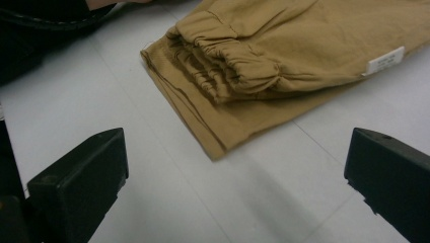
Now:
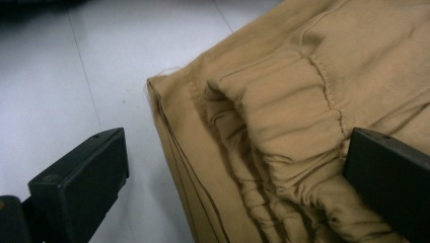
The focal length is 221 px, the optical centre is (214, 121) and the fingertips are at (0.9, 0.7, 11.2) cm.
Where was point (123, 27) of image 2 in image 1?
[121, 36]
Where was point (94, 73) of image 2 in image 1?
[111, 61]
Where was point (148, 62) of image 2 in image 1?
[139, 47]
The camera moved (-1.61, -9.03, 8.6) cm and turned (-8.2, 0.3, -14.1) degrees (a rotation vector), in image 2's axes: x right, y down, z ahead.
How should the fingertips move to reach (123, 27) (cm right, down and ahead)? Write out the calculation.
Match in image 1: (121, 36)
Lens distortion: small
With the camera's turn undone = (121, 36) rotated by (8.2, -0.3, 14.1) degrees = (142, -25)
Shift in y = -25 - 27 = -52 px
Pixels from centre = -25 - 121 = -146 px
Depth = (focal length × move down - pixels from centre × move ahead) / shift = (221 × (-9.03) - (-146) × 8.6) / (-52) = (-1995.63 - (-1255.6)) / (-52) = -740.03 / (-52) = 14.2 cm
Right of the camera = (x - centre x) × depth / focal length = (123 - 214) × 14.2 / 221 = -5.8 cm
Down from the camera = (y - centre y) × depth / focal length = (27 - 121) × 14.2 / 221 = -6.0 cm
From the fingertips = (right, down, depth) - fingertips = (-5.8, -6.0, 14.2) - (0.9, 0.7, 11.2) = (-6.7, -6.7, 3.0) cm
If I closed now, would that point be between the fingertips? no
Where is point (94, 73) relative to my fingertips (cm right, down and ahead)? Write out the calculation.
Match in image 1: (111, 61)
Lens distortion: small
With the camera's turn undone = (111, 61) rotated by (8.2, -0.3, 14.1) degrees = (126, 0)
Shift in y = 0 - 73 = -73 px
Pixels from centre = 0 - 121 = -121 px
Depth = (focal length × move down - pixels from centre × move ahead) / shift = (221 × (-9.03) - (-121) × 8.6) / (-73) = (-1995.63 - (-1040.6)) / (-73) = -955.03 / (-73) = 13.1 cm
Right of the camera = (x - centre x) × depth / focal length = (94 - 214) × 13.1 / 221 = -7.1 cm
Down from the camera = (y - centre y) × depth / focal length = (73 - 121) × 13.1 / 221 = -2.8 cm
From the fingertips = (right, down, depth) - fingertips = (-7.1, -2.8, 13.1) - (0.9, 0.7, 11.2) = (-8.0, -3.5, 1.9) cm
If I closed now, would that point be between the fingertips? no
